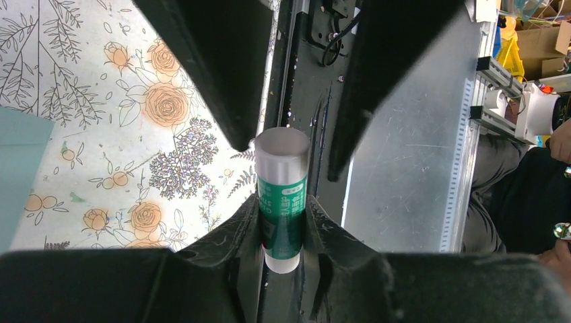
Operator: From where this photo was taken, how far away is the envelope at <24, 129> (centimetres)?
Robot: 21
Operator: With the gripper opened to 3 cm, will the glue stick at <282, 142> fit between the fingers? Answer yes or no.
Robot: yes
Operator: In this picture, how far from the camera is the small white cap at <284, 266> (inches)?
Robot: 5
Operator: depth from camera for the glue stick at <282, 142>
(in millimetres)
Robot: 103
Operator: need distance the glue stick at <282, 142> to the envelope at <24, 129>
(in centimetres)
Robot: 22
